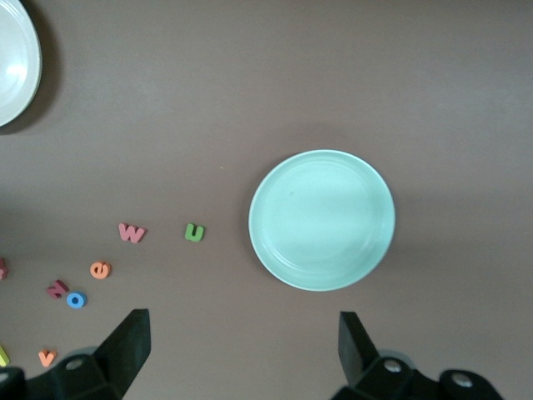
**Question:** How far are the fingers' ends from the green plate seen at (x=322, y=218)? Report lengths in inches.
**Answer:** 12.2

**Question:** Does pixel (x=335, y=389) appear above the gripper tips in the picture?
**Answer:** no

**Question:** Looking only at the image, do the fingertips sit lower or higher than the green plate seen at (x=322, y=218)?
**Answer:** lower

